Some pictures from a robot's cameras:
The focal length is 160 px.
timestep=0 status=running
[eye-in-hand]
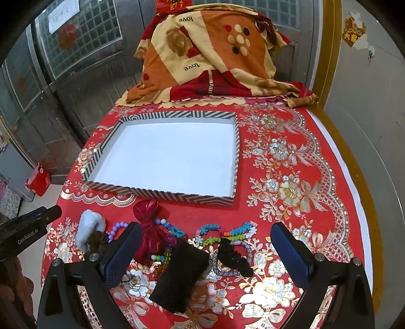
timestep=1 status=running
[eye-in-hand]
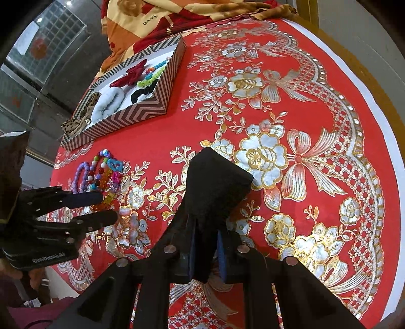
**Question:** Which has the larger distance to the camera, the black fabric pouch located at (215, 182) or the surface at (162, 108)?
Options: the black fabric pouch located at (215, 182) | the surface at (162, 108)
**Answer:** the surface at (162, 108)

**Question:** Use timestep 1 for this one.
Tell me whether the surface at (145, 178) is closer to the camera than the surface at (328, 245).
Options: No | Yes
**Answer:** No

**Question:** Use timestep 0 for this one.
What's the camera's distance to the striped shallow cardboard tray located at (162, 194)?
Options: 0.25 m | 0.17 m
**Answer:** 0.25 m

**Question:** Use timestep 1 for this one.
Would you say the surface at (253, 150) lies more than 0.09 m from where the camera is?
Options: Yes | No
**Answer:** Yes

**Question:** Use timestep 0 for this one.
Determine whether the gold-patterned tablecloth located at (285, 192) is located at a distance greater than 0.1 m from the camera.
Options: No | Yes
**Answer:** Yes

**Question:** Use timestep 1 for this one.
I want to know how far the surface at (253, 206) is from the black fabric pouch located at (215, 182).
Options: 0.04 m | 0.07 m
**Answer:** 0.04 m

